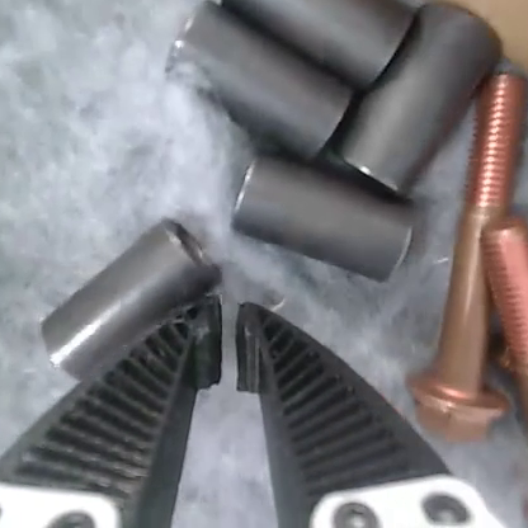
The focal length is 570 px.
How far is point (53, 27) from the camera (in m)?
0.130
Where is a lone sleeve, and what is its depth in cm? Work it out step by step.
Position in the image: (130, 301)
Opposite edges: (48, 353), (200, 247)
Apparent size = √((200 - 48)² + (353 - 247)²) = 185 px
Actual size ≈ 4.0 cm
Depth = focal length · actual size / apparent size = 570 · 4.0 / 185 = 12.3 cm
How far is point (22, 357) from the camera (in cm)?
13.6
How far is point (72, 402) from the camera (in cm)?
9.4
